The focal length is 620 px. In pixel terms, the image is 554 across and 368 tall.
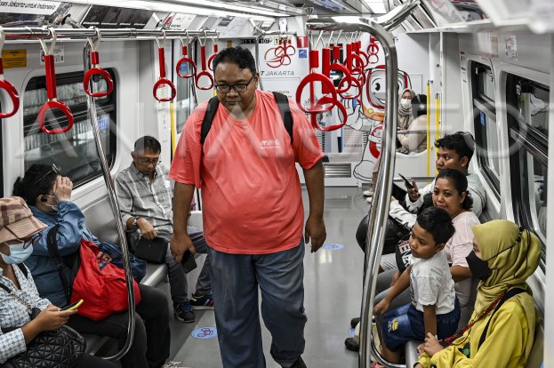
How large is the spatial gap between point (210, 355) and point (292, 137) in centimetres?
187

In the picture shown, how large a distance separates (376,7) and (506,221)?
10.3 feet

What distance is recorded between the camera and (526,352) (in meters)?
2.48

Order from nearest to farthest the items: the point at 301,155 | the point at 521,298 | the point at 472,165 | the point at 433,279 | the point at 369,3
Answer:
the point at 521,298, the point at 433,279, the point at 301,155, the point at 369,3, the point at 472,165

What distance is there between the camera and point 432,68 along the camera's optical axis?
756cm

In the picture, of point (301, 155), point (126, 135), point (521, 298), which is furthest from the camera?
point (126, 135)

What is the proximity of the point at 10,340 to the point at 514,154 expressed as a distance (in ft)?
10.4

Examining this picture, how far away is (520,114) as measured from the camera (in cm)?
396

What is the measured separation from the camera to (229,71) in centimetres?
337

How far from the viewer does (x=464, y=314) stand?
3.43 m

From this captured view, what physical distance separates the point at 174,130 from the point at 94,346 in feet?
12.8

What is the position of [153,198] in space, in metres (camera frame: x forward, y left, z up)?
(5.54, 1.06, -0.12)

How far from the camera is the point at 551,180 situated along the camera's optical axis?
1581 millimetres

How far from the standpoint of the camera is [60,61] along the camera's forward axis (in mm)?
5272

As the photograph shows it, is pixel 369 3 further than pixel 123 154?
No

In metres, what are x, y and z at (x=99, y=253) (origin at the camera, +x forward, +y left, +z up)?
(4.29, 1.16, -0.45)

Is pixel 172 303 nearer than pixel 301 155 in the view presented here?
No

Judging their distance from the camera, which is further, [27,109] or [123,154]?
[123,154]

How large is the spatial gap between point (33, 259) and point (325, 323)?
2274 mm

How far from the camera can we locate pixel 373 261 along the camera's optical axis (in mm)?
2105

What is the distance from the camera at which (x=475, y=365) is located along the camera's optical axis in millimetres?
2436

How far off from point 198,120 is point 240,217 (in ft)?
1.96

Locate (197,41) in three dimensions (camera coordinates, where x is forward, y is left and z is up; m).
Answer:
(7.94, 1.00, 1.83)
